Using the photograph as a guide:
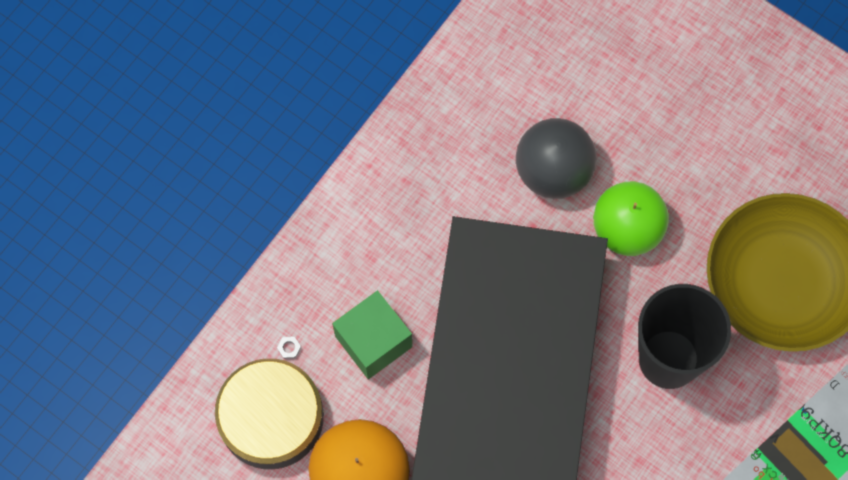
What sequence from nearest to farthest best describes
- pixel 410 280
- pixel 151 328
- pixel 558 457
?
pixel 558 457
pixel 410 280
pixel 151 328

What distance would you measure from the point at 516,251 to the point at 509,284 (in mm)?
28

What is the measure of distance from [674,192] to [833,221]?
132 mm

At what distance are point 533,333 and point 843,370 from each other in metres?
0.26

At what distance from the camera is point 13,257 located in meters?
2.34

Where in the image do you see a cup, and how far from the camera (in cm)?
(681, 334), 152.7 cm

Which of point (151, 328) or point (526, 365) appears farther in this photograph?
point (151, 328)

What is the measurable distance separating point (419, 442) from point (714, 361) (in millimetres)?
235

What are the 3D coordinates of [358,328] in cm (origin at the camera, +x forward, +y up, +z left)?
(148.9, -7.0, 5.2)

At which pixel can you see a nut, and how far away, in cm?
(292, 354), 152.1 cm

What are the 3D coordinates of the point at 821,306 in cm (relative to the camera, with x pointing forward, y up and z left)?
(153.3, -5.4, -32.5)

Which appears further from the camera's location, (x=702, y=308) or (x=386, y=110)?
(x=386, y=110)

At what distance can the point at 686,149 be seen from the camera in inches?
62.15

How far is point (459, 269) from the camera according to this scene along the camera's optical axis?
4.893 feet

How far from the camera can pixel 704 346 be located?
1.50 m

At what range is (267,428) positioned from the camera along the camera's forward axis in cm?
147.6

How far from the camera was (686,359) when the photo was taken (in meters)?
1.52

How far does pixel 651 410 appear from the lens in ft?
4.97

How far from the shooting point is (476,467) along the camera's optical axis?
1445 millimetres
